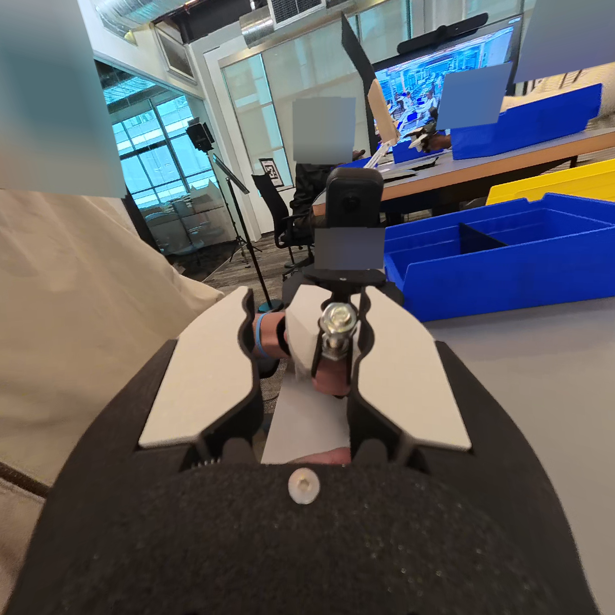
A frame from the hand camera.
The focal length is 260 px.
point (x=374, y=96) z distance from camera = 41.9 inches
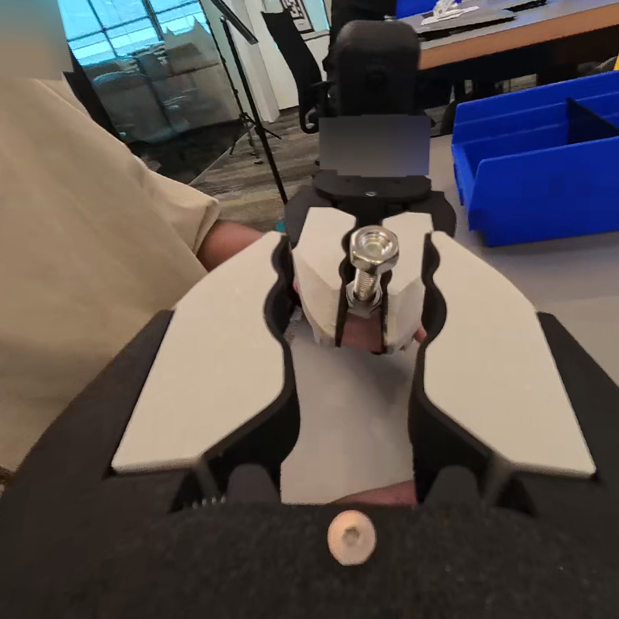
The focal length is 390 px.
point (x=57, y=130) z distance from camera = 12.4 inches
